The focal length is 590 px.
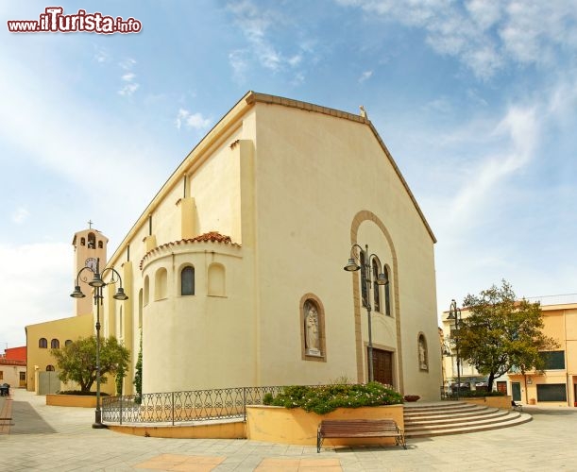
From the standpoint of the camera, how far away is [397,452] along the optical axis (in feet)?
44.7

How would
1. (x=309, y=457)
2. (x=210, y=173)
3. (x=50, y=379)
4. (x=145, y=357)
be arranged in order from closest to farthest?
(x=309, y=457) → (x=145, y=357) → (x=210, y=173) → (x=50, y=379)

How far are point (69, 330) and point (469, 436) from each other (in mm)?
44398

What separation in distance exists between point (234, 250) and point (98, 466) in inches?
377

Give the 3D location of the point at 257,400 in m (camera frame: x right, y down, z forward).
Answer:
(-1.00, 5.29, 18.92)

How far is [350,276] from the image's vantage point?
80.6 feet

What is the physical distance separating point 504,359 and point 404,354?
484 cm

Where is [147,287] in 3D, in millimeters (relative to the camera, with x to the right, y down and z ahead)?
(-4974, 1819, 20844)

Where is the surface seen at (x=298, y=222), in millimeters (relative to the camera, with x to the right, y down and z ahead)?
(394, -520, 22375)

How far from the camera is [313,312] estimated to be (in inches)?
870

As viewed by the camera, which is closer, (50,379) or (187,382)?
(187,382)

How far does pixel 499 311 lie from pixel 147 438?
19.7 meters

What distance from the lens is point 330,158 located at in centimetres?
2539

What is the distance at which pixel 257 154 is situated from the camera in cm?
2130

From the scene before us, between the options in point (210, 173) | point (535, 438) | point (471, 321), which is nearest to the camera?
point (535, 438)

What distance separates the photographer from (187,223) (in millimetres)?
25344

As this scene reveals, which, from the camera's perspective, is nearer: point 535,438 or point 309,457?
point 309,457

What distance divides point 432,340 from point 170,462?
24.0 m

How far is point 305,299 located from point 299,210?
3466 millimetres

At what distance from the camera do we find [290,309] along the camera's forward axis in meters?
20.9

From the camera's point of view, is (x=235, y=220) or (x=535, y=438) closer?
(x=535, y=438)

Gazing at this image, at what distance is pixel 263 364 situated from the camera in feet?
64.0

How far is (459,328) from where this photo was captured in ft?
103
